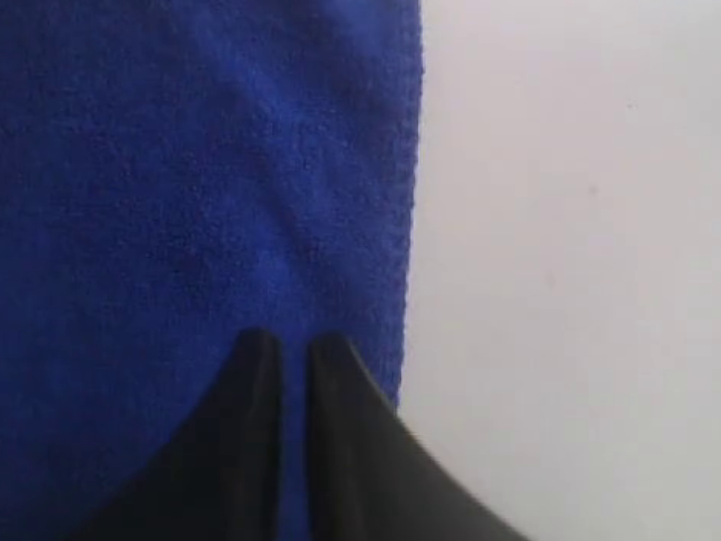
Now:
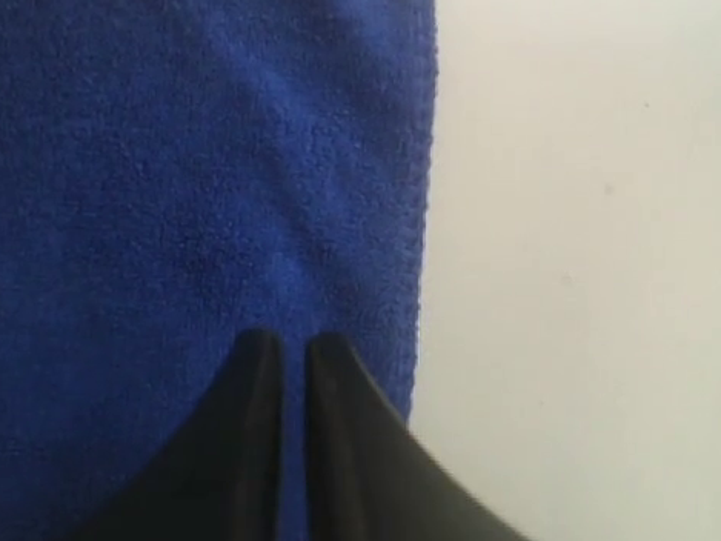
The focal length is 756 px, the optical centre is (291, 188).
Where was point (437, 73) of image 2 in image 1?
[423, 71]
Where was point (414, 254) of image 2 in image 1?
[401, 252]
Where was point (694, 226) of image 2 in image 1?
[675, 222]
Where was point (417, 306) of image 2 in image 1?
[404, 304]
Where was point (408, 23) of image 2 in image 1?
[393, 22]
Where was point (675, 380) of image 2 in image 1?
[657, 374]
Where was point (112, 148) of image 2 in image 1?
[99, 147]
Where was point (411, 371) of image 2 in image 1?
[398, 368]
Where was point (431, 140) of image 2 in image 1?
[417, 138]
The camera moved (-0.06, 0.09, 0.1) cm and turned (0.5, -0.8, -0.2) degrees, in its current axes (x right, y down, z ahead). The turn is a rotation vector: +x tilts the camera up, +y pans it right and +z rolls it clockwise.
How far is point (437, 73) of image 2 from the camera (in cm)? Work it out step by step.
In image 1: (423, 71)
Lens distortion: small
Corrected for the turn = (423, 71) rotated by (-0.5, 0.8, 0.2) degrees = (434, 78)
Disparity in y = 78 − 73 = 5 px, too small to triangulate
Depth by eye ≈ 17.4 cm
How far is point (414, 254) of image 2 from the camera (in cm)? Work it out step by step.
In image 1: (401, 252)
Lens distortion: small
Corrected for the turn = (401, 252) rotated by (-0.5, 0.8, 0.2) degrees = (412, 259)
Disparity in y = 259 − 254 = 5 px, too small to triangulate
Depth by eye ≈ 16.8 cm
